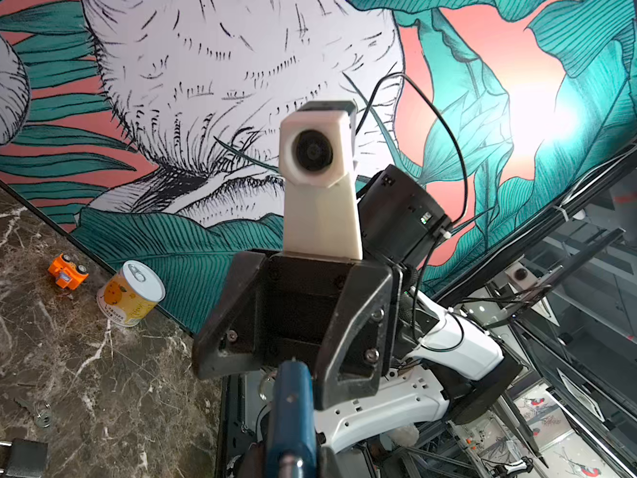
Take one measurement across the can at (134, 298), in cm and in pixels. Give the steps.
Actual size ≈ 7.0 cm
Opposite edges: (113, 277), (148, 312)
Apparent size = √((148 − 113)² + (312 − 277)²) = 49 px
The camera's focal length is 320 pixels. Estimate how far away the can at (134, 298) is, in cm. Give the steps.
Distance from the camera = focal length × actual size / apparent size = 320 × 7.0 / 49 = 45.7 cm
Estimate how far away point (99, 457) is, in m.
0.350
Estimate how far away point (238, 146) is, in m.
0.572
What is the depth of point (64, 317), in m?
0.424
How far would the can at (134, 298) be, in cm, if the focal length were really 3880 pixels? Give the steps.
Distance from the camera = focal length × actual size / apparent size = 3880 × 7.0 / 49 = 554.3 cm
